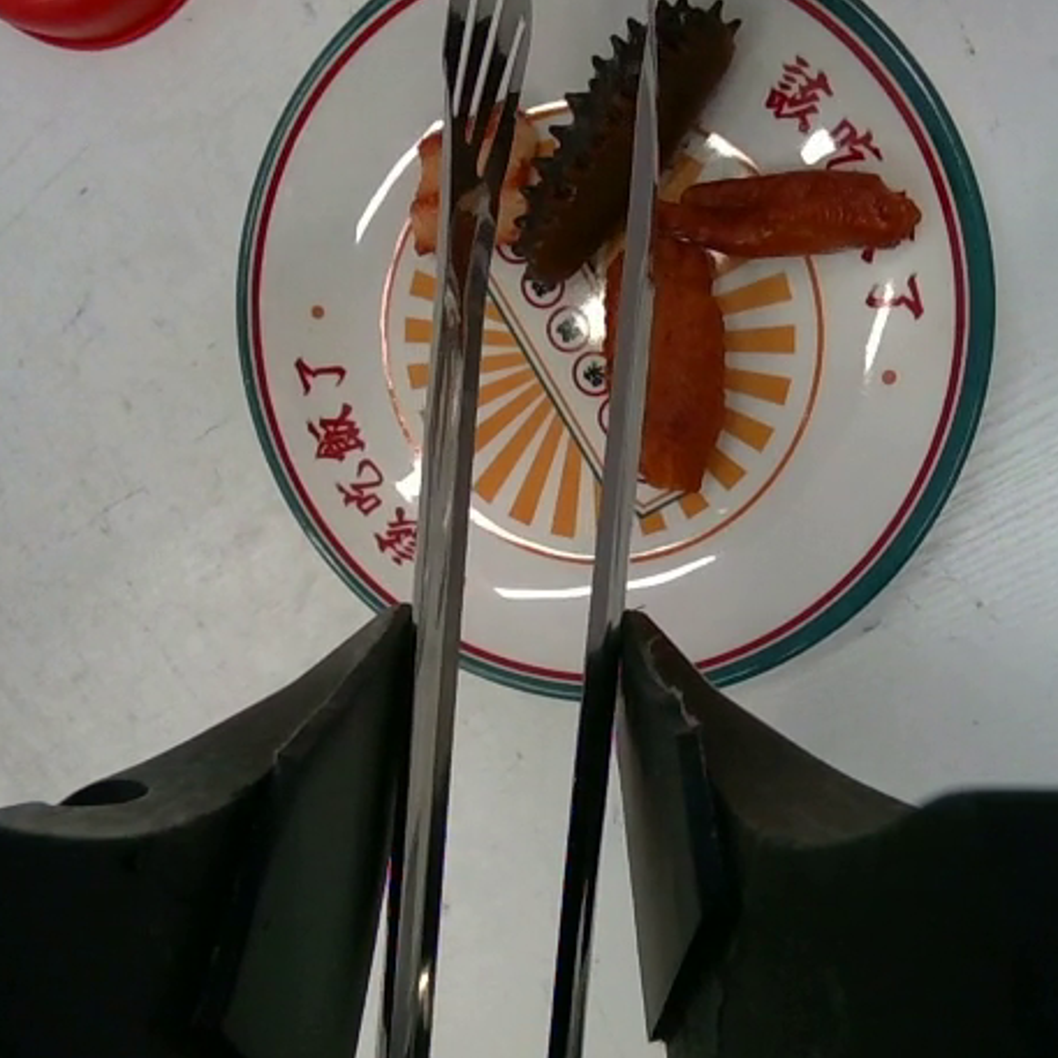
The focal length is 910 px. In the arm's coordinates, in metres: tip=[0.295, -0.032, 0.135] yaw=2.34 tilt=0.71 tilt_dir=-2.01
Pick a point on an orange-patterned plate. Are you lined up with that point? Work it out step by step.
Orange-patterned plate: pixel (901, 403)
Spot straight below the gripper: (654, 502)
Gap right in the picture: about 0.063 m
Gap up in the picture: about 0.031 m
Picture right, in the arm's axes = (cos(yaw), sin(yaw)) = (cos(2.34), sin(2.34)) = (-0.696, 0.718)
Picture up, in the arm's axes = (-sin(yaw), cos(yaw)) = (-0.718, -0.696)
Move = gap right * picture right + gap up * picture up = 0.063 * (-0.696, 0.718) + 0.031 * (-0.718, -0.696) = (-0.066, 0.024) m
Target = tip + move = (0.295, -0.032) + (-0.066, 0.024) = (0.229, -0.008) m
Length of the move = sqrt((-0.066)^2 + 0.024^2) = 0.070 m
Lined up (within 0.02 m)? 0.070 >= 0.02, so no
